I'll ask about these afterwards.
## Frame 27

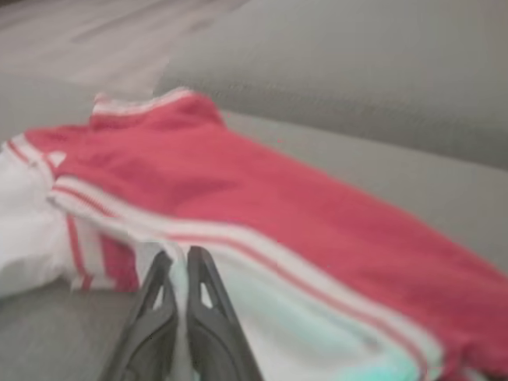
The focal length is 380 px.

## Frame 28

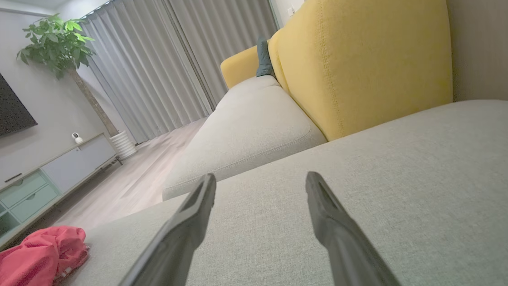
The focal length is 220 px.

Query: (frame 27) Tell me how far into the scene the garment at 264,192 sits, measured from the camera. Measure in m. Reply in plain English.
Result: Close to 0.171m.
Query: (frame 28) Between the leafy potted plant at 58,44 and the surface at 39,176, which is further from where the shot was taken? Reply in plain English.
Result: That would be the leafy potted plant at 58,44.
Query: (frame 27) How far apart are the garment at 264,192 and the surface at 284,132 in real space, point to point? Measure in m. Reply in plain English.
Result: About 0.158m.
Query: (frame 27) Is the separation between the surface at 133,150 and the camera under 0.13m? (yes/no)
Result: no
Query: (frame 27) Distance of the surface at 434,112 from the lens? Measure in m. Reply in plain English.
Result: It's 0.463m away.
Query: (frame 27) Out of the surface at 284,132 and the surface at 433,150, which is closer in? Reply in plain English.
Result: The surface at 284,132, I think.
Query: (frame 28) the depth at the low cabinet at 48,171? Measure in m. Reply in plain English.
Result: I'd estimate 2.085m.
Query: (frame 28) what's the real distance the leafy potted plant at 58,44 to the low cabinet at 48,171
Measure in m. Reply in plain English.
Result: My estimate is 1.674m.
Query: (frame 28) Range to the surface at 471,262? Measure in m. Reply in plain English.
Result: 0.165m.
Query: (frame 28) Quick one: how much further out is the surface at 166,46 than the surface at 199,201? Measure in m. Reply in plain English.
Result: The surface at 166,46 sits 3.484m further back.
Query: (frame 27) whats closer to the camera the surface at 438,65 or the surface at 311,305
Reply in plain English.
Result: The surface at 311,305 is closer to the camera.
